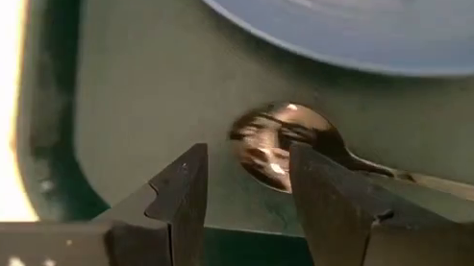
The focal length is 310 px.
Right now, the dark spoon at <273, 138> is 0.045 metres from the gripper tips.
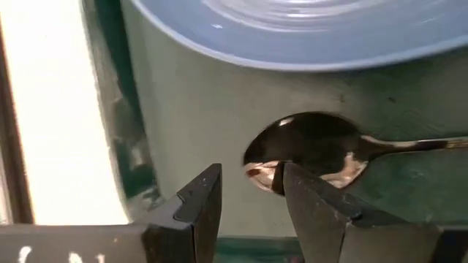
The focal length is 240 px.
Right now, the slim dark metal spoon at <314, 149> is 0.032 metres from the gripper tips.
